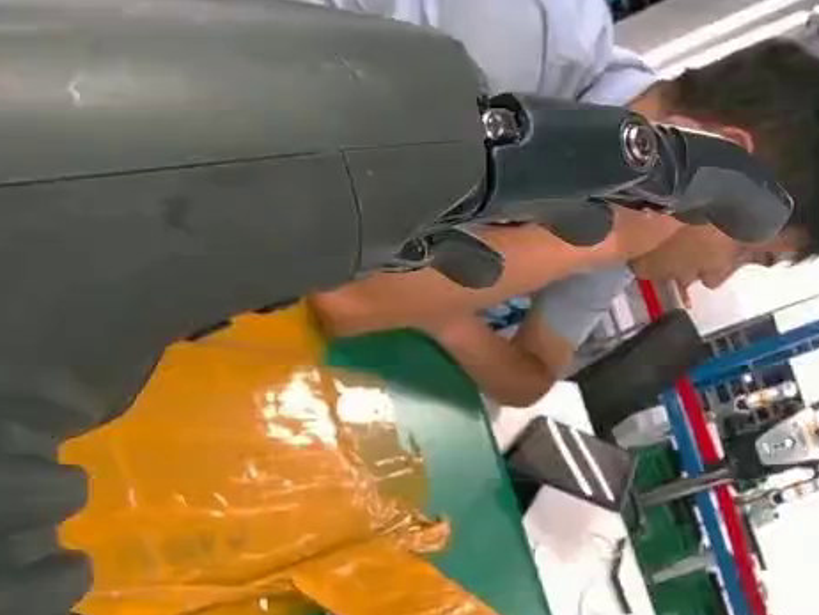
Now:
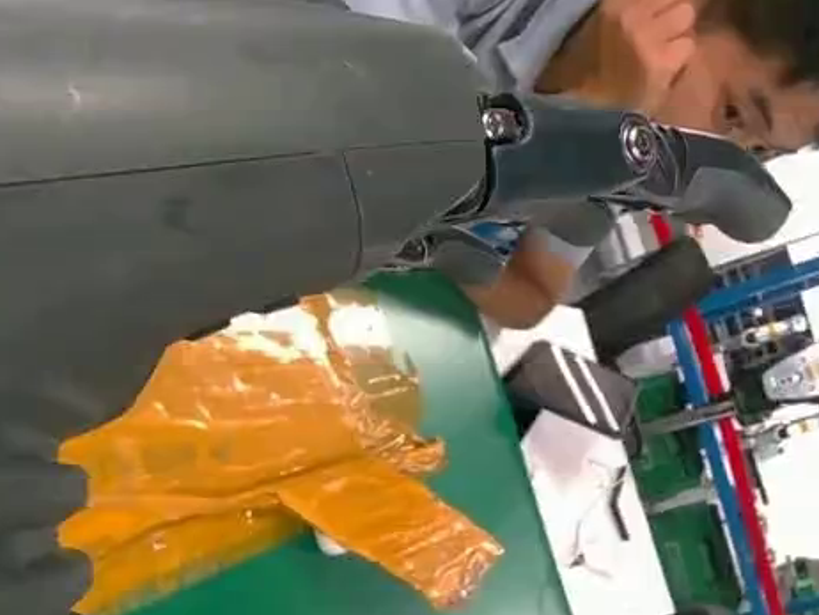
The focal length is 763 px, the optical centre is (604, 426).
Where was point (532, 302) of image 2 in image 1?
[532, 380]
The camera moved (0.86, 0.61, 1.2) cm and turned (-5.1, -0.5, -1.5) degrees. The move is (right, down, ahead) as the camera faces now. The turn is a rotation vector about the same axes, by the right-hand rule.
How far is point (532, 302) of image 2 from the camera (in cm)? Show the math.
Match in image 1: (532, 380)
Lens distortion: small
Corrected for the turn = (532, 380) rotated by (5.1, 0.5, 1.5) degrees = (540, 310)
Disparity in x = 540 - 532 = 8 px, too small to triangulate
Estimated depth ≈ 89.0 cm
